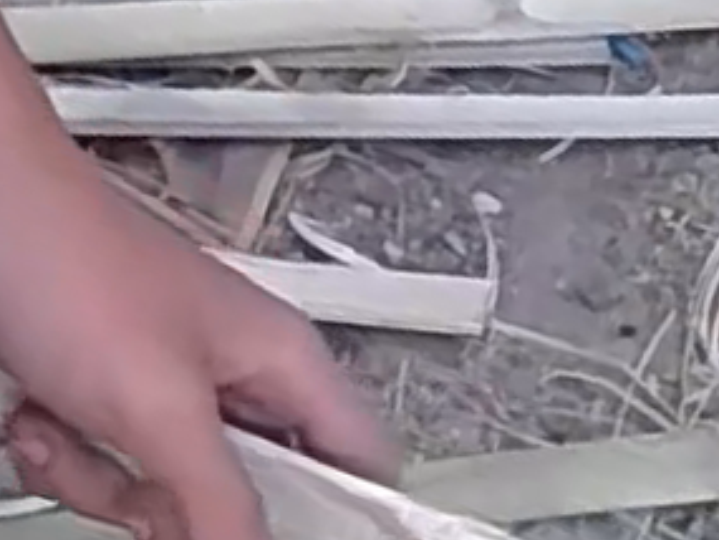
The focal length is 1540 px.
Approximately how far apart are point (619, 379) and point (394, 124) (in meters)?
0.144

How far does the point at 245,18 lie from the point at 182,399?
353mm

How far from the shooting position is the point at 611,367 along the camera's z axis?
0.578 meters

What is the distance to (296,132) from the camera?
63.8cm

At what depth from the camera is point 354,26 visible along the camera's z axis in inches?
26.23

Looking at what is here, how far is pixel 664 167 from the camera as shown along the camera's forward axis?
63.2 cm

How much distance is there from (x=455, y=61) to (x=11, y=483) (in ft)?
0.821

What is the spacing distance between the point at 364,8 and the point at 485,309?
16.3cm

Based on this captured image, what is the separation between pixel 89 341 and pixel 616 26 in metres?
0.388

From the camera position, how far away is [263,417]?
0.388 metres

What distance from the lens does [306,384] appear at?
1.260 ft

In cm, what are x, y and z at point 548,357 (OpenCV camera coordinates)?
(7.2, 3.3, 58.5)

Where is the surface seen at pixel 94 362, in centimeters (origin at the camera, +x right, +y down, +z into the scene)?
(-5.6, 1.9, 34.4)

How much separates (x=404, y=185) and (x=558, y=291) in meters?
0.082

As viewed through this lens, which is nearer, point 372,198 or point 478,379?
point 478,379

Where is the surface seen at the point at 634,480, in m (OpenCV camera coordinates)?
(0.096, 0.074, 0.534)

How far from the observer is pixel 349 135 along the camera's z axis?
636 millimetres

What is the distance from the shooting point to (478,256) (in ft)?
2.005

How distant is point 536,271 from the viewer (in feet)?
2.006
